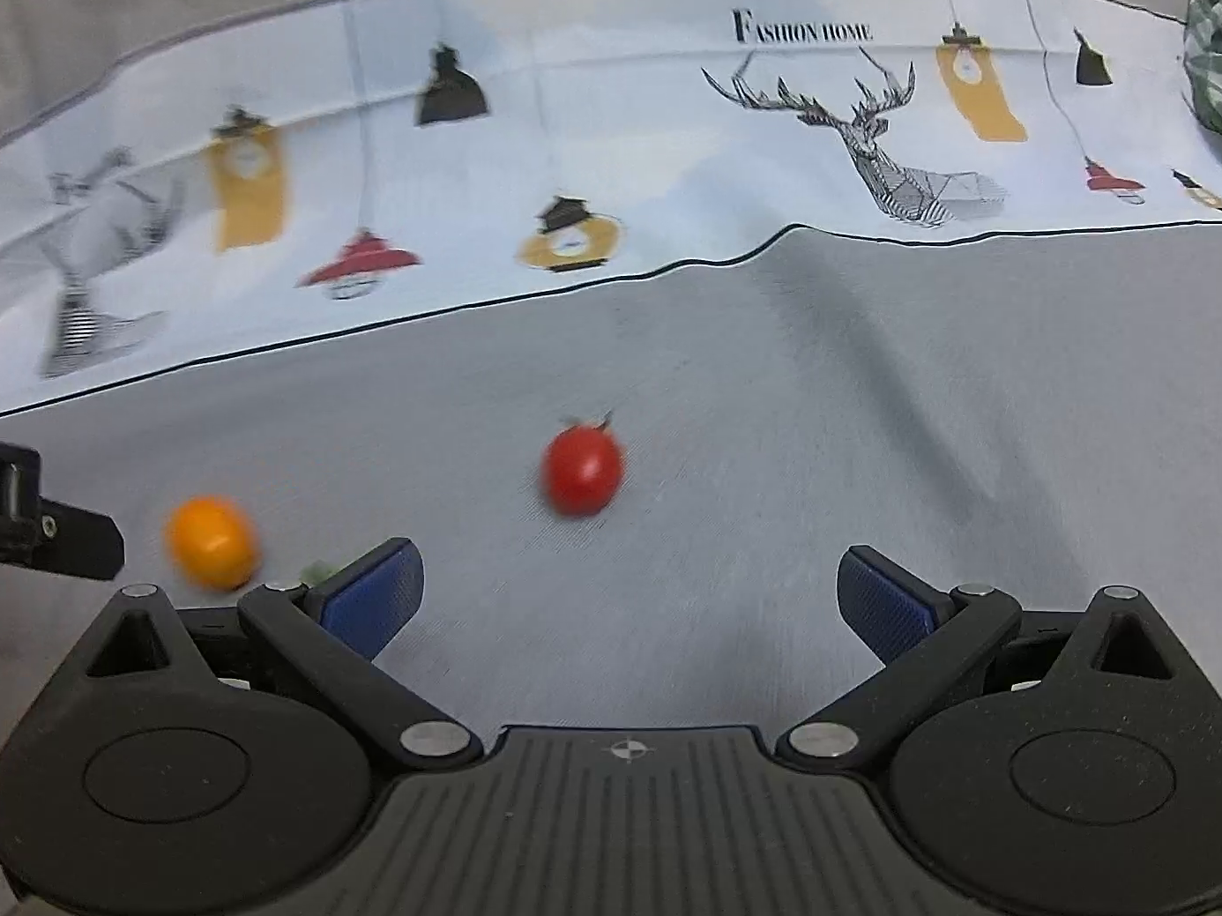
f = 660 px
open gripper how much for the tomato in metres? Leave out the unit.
0.033

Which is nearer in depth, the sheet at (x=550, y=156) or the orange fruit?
orange fruit

